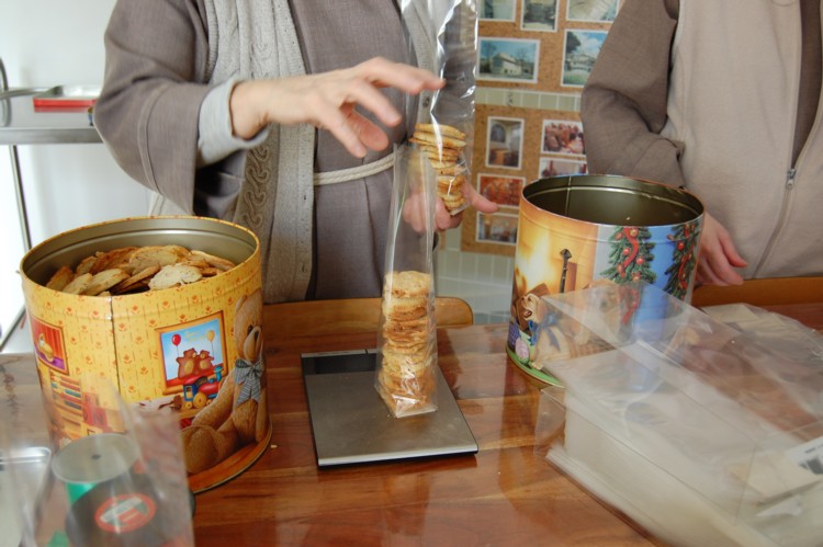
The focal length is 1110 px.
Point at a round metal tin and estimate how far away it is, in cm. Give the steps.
Position in the image: (597, 246)
Edges: (511, 296), (694, 195)
Apparent span = sqrt((694 - 511)^2 + (296 - 195)^2) = 209 px
Actual span ≈ 23.4 cm
Distance = focal length * actual span / apparent span = 1110 * 23.4 / 209 = 124.3 cm
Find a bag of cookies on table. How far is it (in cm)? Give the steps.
Position in the image: (409, 293)
Edges: (405, 416), (412, 148)
Apparent span = sqrt((412 - 405)^2 + (416 - 148)^2) = 268 px
Actual span ≈ 28.9 cm
Distance = focal length * actual span / apparent span = 1110 * 28.9 / 268 = 119.7 cm
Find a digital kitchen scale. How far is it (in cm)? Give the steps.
Position in the image: (371, 418)
Edges: (307, 391), (476, 451)
Apparent span = sqrt((476 - 307)^2 + (451 - 391)^2) = 179 px
Actual span ≈ 19.1 cm
Distance = focal length * actual span / apparent span = 1110 * 19.1 / 179 = 118.4 cm
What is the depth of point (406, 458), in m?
1.140
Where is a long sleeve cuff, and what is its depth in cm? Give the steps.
Position in the image: (221, 127)
Edges: (221, 83), (221, 159)
Apparent span = 159 - 83 = 76 px
Actual span ≈ 8.6 cm
Distance = focal length * actual span / apparent span = 1110 * 8.6 / 76 = 125.6 cm
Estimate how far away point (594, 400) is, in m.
1.087
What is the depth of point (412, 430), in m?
1.176
